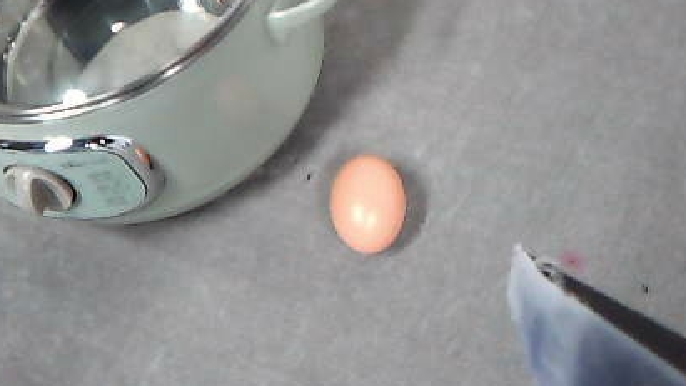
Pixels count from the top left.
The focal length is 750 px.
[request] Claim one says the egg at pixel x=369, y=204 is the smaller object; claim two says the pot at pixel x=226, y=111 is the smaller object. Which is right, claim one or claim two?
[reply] Claim one.
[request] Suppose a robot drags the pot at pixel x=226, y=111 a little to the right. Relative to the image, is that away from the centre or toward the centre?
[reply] Toward the centre.
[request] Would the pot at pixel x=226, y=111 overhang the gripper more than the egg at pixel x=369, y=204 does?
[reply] Yes.
